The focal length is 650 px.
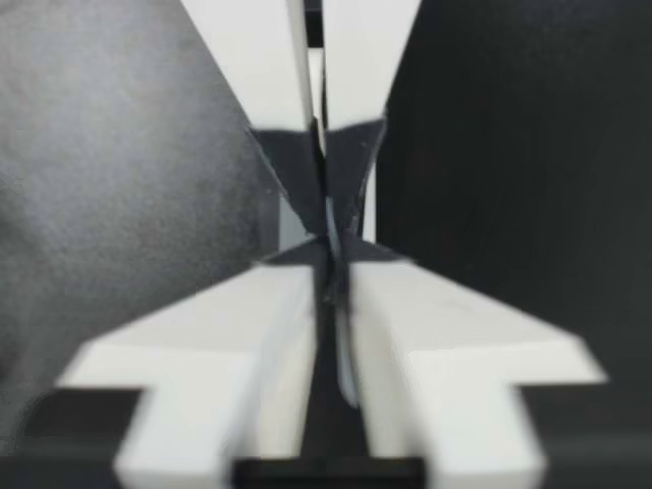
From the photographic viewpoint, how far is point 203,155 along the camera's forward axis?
355 mm

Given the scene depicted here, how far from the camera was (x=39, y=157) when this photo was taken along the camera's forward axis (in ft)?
1.197

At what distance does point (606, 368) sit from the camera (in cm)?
35.3

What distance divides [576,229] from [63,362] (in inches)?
11.86

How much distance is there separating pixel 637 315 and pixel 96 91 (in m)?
0.315

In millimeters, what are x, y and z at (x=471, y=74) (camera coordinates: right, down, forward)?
(75, -91, 330)

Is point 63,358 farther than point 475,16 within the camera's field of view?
Yes

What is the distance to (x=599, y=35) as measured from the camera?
320 millimetres

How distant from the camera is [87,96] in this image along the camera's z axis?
0.355m

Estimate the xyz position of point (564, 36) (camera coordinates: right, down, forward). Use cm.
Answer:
(12.0, -10.8, 32.1)

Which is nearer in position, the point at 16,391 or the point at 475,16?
the point at 475,16

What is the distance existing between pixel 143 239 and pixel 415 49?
0.181 meters

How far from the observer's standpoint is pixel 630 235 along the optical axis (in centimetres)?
33.7

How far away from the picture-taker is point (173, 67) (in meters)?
0.346

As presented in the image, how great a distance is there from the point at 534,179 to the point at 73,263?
0.855 ft

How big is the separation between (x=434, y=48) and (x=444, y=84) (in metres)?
0.019

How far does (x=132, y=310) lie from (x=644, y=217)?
0.931ft

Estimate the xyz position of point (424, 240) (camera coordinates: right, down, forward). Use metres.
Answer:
(0.055, -0.007, 0.350)

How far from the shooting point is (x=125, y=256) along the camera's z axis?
0.371 m

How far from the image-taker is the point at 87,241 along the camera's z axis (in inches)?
14.65
